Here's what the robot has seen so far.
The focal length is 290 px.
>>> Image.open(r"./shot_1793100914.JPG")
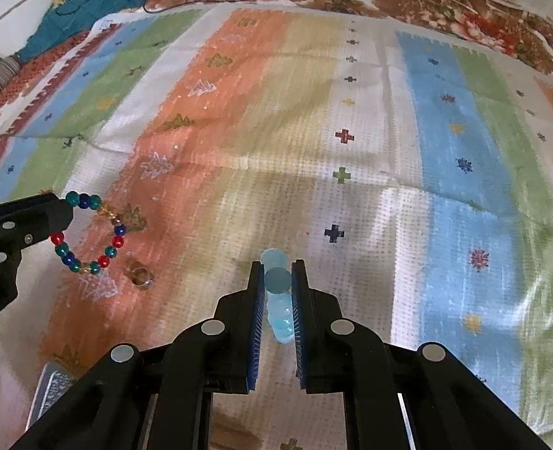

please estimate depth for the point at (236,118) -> Around 12.4 inches
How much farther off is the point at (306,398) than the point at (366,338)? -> Around 4.3 inches
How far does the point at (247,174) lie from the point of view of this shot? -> Around 10.8 inches
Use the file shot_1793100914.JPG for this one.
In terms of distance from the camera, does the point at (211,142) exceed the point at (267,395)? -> Yes
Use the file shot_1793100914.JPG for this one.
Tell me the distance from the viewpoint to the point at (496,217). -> Around 9.4 inches
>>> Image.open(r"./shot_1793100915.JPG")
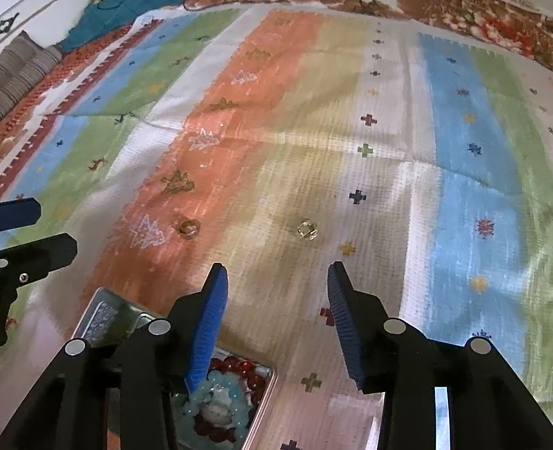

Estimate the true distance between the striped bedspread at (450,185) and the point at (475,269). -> Around 3.6 inches
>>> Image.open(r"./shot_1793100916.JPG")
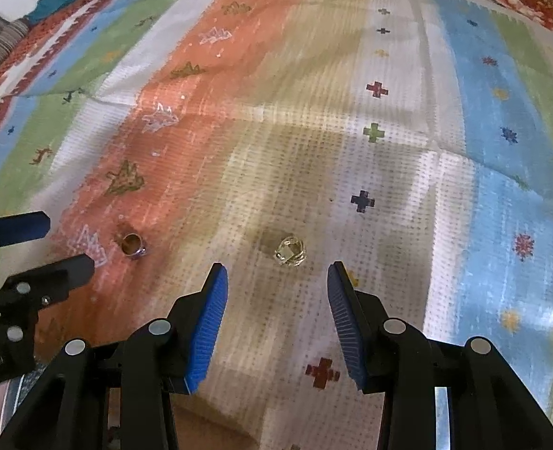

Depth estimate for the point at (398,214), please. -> Around 7.3 inches
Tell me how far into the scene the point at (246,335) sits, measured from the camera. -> Around 6.7 inches
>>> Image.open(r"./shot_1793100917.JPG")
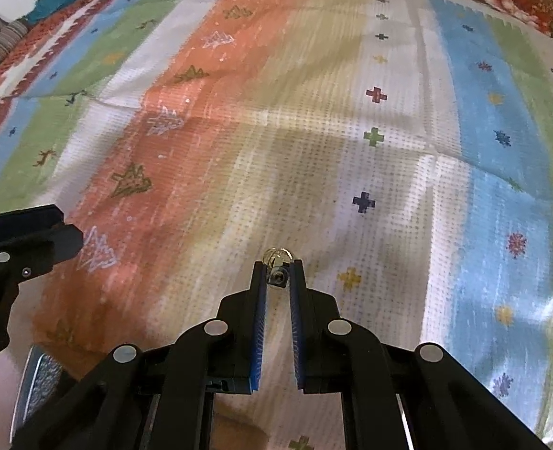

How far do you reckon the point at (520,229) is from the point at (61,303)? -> Around 14.9 inches
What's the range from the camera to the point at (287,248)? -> Around 7.8 inches
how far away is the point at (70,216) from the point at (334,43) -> Around 12.5 inches
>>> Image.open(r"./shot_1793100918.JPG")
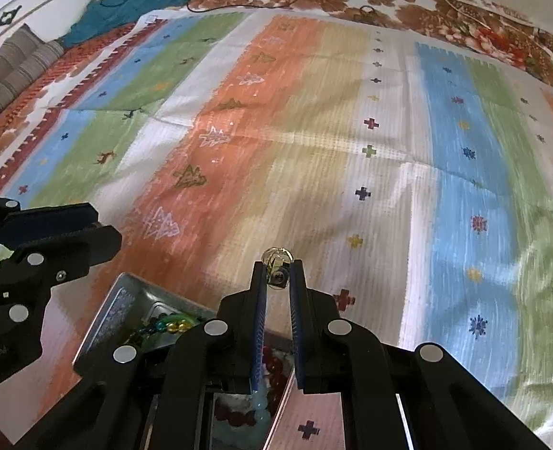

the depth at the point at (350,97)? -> Around 14.8 inches
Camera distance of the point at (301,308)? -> Around 3.6 inches
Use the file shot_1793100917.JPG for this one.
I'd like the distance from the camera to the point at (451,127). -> Around 8.8 inches
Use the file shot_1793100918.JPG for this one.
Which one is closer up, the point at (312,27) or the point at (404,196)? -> The point at (404,196)
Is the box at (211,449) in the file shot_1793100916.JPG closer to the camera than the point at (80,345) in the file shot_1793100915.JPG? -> No
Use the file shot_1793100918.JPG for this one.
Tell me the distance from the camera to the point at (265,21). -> Around 20.5 inches
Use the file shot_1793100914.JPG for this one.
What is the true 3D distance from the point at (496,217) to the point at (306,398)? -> Around 9.6 inches
